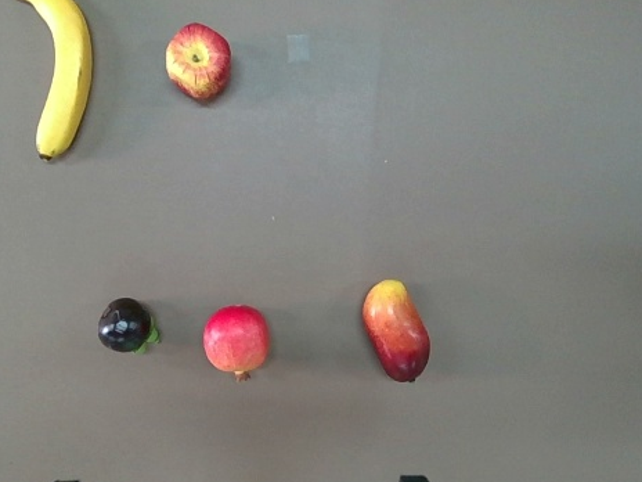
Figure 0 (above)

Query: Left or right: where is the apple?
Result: Left
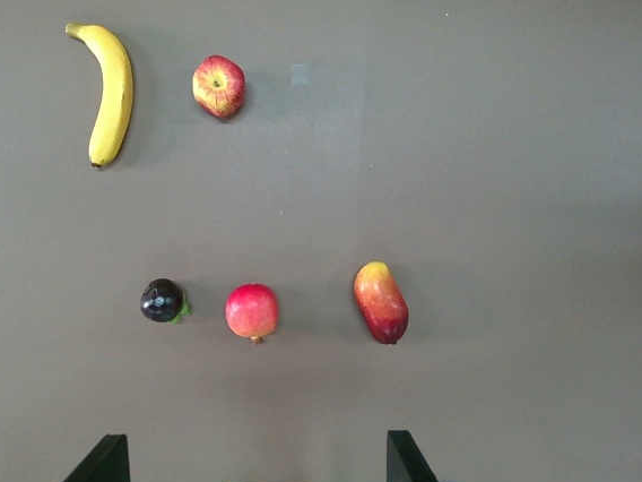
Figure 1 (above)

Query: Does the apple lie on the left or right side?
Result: Left
